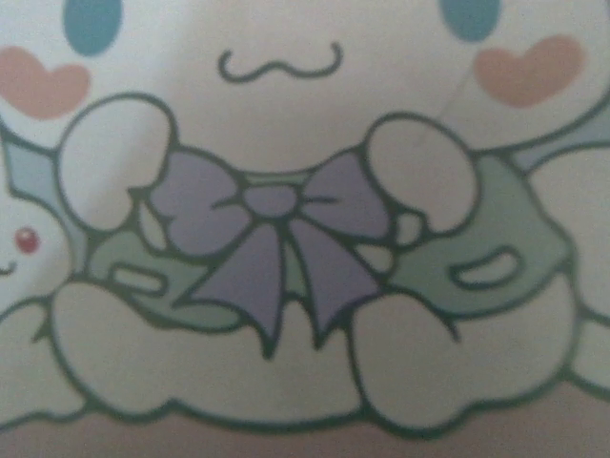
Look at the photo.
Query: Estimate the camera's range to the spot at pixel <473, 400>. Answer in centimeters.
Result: 3.2 cm
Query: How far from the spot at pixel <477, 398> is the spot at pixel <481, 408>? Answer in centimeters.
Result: 0.1 cm
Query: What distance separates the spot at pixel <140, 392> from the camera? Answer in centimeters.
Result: 3.6 cm
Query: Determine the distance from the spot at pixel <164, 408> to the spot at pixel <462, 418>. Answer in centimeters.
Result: 2.7 cm
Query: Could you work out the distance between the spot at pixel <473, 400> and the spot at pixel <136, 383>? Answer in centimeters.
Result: 3.1 cm
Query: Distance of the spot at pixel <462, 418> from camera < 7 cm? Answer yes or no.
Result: Yes
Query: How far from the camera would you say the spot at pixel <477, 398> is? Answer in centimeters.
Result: 3.2 cm
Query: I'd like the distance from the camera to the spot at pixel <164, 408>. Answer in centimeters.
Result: 3.6 cm
